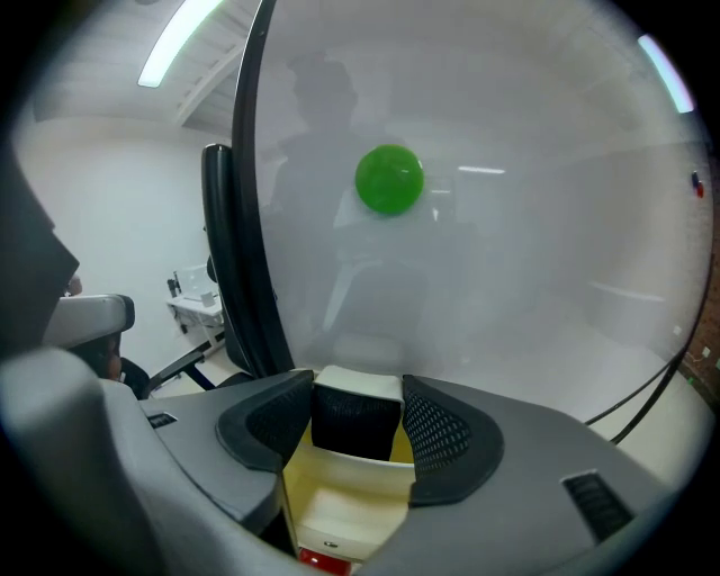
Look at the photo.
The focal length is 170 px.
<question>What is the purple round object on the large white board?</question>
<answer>The round object is green, not purple.</answer>
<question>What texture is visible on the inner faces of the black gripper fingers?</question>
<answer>A mesh or perforated texture</answer>
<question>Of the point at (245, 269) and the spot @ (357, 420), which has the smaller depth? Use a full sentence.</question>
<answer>For the point at (245, 269) versus the spot @ (357, 420), closer to the camera is the spot @ (357, 420).</answer>
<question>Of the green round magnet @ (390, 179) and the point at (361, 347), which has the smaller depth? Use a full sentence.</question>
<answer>Of the green round magnet @ (390, 179) and the point at (361, 347), the lower depth value goes to the green round magnet @ (390, 179).</answer>
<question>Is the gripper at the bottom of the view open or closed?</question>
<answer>Open, with a gap between the fingers</answer>
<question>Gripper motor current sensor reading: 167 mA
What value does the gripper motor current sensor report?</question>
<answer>167 mA</answer>
